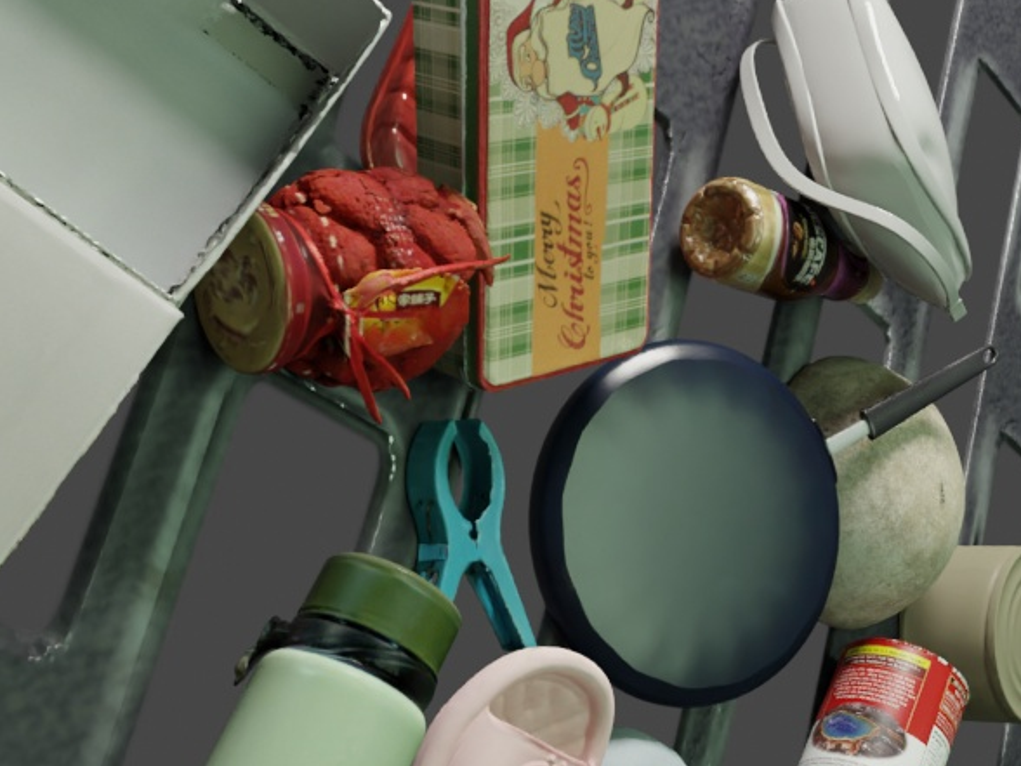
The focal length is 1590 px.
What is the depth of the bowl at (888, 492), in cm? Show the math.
Edge pixels: (841, 355), (878, 624)
Real size ≈ 17.2 cm
Apparent size = sqrt((878 - 841)^2 + (624 - 355)^2) = 272 px
Depth = focal length * real size / apparent size = 1590 * 17.2 / 272 = 100.5 cm
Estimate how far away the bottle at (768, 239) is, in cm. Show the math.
Edge pixels: (682, 211), (881, 287)
Real size ≈ 12.6 cm
Apparent size = sqrt((881 - 682)^2 + (287 - 211)^2) = 213 px
Depth = focal length * real size / apparent size = 1590 * 12.6 / 213 = 94.1 cm
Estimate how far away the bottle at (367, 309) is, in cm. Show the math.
Edge pixels: (403, 170), (247, 373)
Real size ≈ 10.7 cm
Apparent size = sqrt((403 - 247)^2 + (373 - 170)^2) = 256 px
Depth = focal length * real size / apparent size = 1590 * 10.7 / 256 = 66.5 cm
